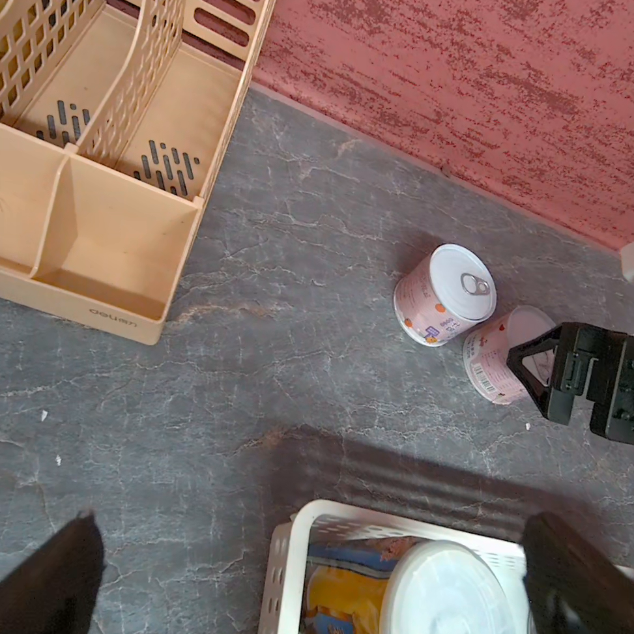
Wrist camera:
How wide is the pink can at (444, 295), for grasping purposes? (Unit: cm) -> About 9.7 cm.
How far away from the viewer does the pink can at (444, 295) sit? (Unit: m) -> About 0.392 m.
